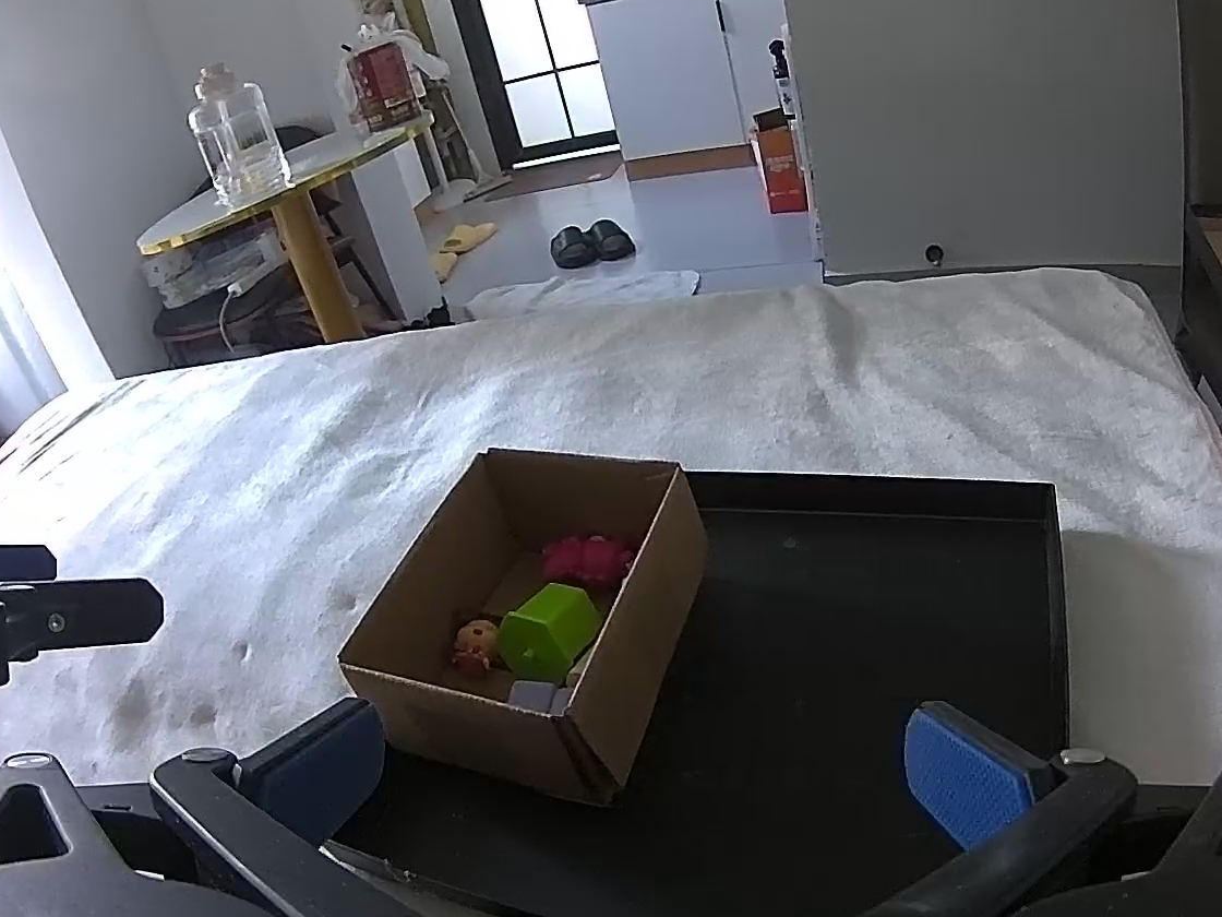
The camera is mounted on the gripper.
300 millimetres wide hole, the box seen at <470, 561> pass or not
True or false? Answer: true
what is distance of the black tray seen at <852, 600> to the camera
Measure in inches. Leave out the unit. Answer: 18.7
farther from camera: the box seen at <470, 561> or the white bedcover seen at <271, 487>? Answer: white bedcover
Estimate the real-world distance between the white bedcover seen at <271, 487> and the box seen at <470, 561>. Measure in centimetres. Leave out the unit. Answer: 36.1
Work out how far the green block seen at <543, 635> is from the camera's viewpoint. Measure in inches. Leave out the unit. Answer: 17.3
